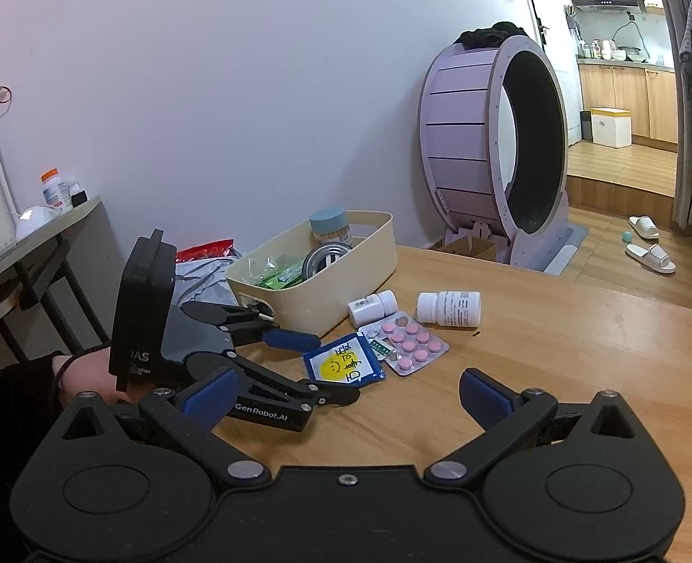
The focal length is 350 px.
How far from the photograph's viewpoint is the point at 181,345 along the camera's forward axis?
0.216m

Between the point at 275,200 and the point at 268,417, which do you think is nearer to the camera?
the point at 268,417

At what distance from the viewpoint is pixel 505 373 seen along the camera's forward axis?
0.257 m

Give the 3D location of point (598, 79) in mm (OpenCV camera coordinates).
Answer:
(2287, -1846, 2114)

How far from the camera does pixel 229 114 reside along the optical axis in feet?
2.662

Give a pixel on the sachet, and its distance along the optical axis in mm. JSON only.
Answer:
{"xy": [343, 362], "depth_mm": 304}

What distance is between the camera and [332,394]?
0.847 feet

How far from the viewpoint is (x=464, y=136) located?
95.6 cm

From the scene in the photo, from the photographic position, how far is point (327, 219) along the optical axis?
440 millimetres

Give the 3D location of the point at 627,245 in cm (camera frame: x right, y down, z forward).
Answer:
(129.8, -17.5, 120.6)

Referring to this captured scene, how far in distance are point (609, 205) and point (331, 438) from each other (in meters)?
2.027

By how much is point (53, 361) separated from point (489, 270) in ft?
1.545

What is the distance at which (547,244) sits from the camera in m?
1.309

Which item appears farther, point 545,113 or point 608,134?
point 608,134

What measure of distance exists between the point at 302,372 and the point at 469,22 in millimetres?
1710

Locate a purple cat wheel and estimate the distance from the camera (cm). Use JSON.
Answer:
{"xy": [496, 146], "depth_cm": 90.5}

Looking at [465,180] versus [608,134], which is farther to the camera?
[608,134]

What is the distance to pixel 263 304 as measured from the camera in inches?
13.73

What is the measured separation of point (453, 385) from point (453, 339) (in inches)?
2.27
